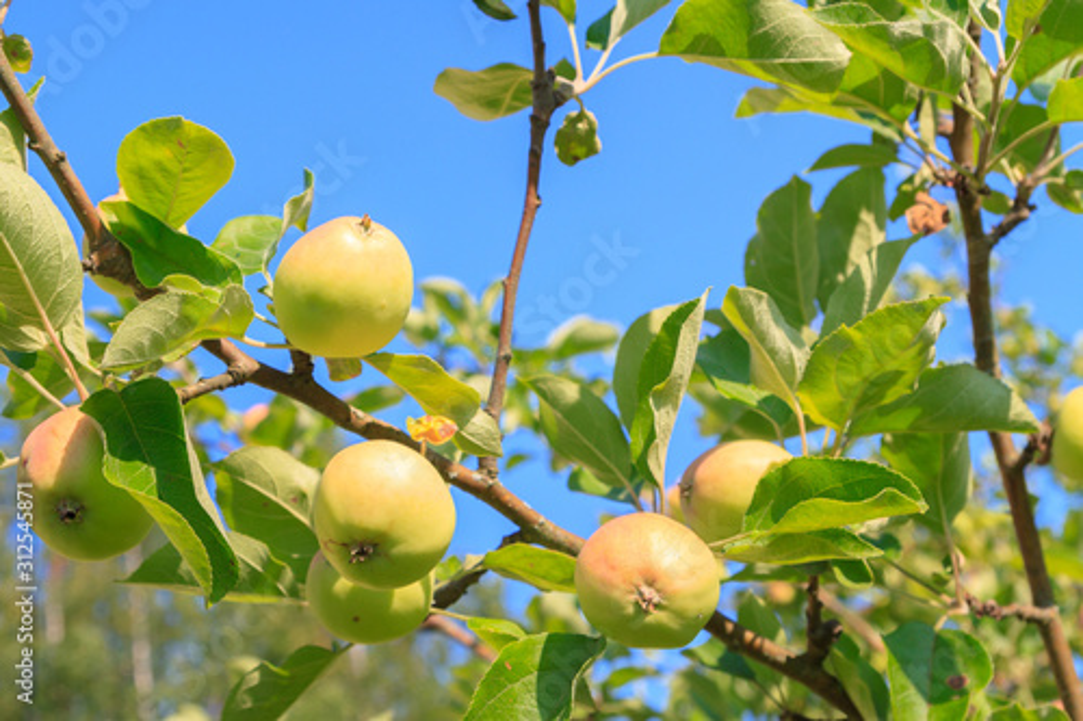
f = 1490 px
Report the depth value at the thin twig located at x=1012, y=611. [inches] Around 29.3 inches
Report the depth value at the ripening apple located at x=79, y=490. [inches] Around 23.0 inches
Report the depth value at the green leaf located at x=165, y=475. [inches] Around 22.1 inches
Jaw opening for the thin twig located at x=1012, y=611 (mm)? Around 7 millimetres
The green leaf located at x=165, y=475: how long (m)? Around 0.085 metres
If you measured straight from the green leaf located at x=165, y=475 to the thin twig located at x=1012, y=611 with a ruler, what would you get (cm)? Around 42.7 centimetres
